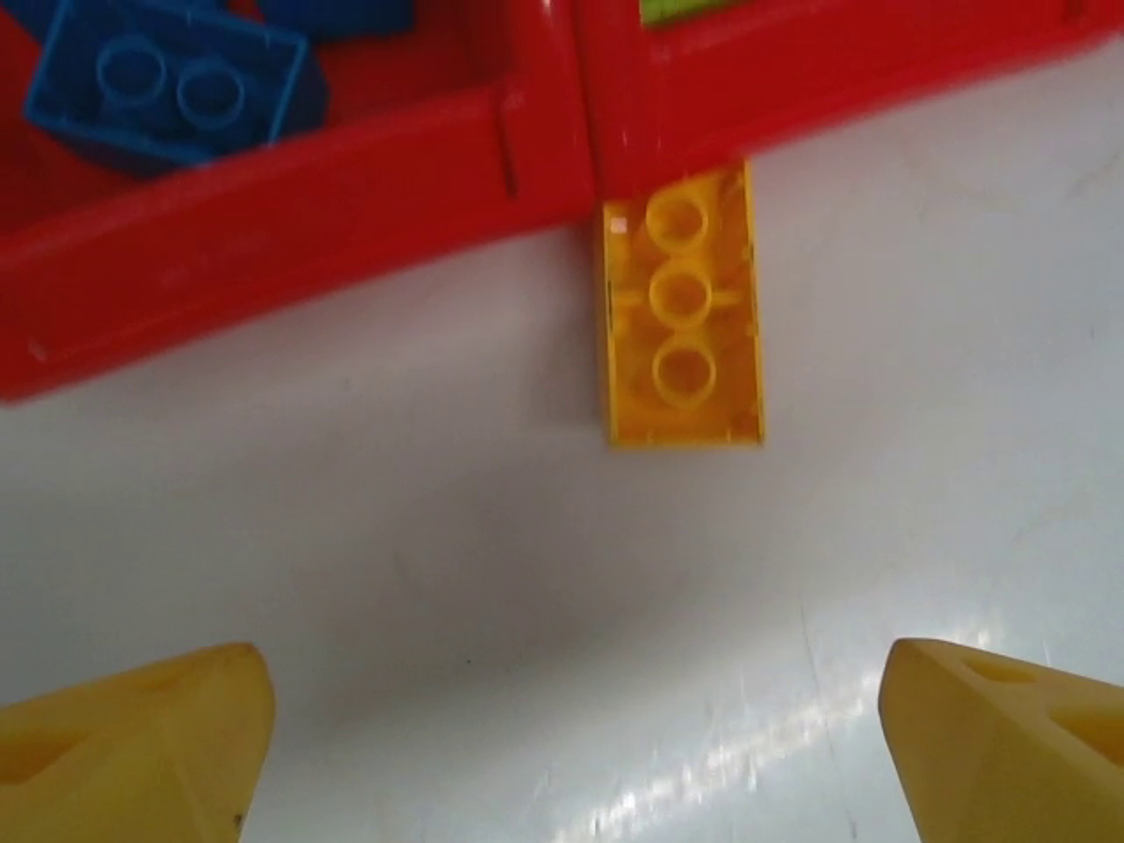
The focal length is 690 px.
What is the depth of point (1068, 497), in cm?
16.7
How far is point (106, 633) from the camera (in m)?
0.147
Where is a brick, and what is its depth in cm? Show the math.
Position in the image: (682, 317)
Edge pixels: (676, 182), (687, 447)
Span in the image = √((687 - 676)² + (447 - 182)²) = 265 px
Physical span ≈ 5.6 cm
Depth = focal length × physical span / span in the image = 690 × 5.6 / 265 = 14.6 cm
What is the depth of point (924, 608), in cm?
16.1
